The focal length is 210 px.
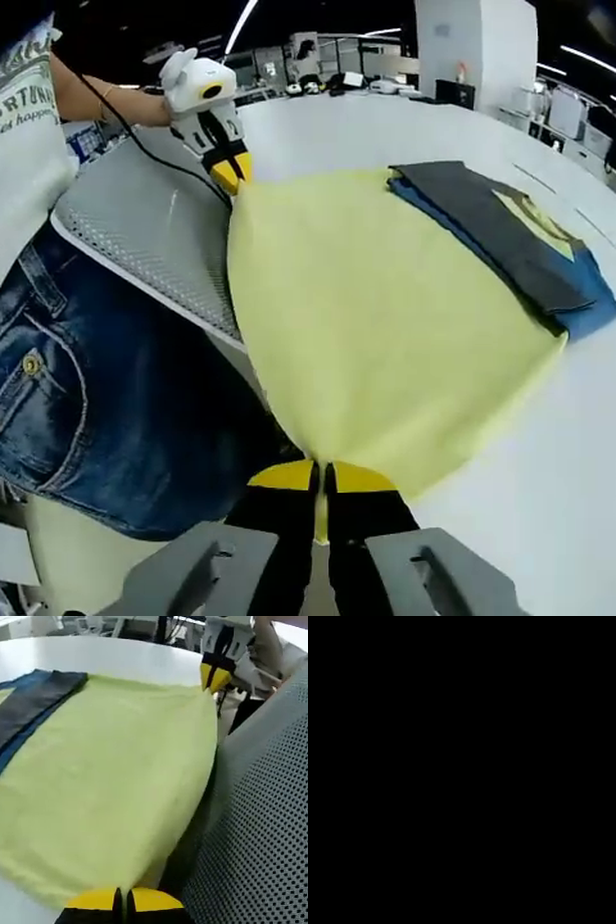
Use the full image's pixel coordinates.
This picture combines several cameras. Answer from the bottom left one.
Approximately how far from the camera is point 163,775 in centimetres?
19.8

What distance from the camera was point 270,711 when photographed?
178 millimetres

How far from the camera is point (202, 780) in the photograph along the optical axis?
7.29 inches

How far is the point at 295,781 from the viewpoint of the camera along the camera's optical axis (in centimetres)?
12.2

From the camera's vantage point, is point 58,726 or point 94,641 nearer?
point 58,726

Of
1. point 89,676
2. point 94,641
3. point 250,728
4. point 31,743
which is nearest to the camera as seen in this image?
point 250,728

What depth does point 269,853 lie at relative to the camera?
0.111 m

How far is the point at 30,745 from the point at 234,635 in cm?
33.5

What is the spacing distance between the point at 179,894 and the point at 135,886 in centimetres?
6.2

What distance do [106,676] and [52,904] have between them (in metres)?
0.362

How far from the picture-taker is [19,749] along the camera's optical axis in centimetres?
21.8

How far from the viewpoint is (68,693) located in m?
0.313

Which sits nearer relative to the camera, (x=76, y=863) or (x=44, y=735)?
(x=76, y=863)

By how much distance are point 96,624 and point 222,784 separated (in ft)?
10.814

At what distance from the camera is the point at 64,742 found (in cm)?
23.7

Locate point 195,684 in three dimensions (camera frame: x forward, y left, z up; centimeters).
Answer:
(40.1, -8.6, 17.2)

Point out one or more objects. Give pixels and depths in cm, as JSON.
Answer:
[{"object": "yellow cloth", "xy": [101, 775], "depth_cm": 20.9}]

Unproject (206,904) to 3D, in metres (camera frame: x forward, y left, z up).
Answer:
(0.128, -0.041, -0.094)
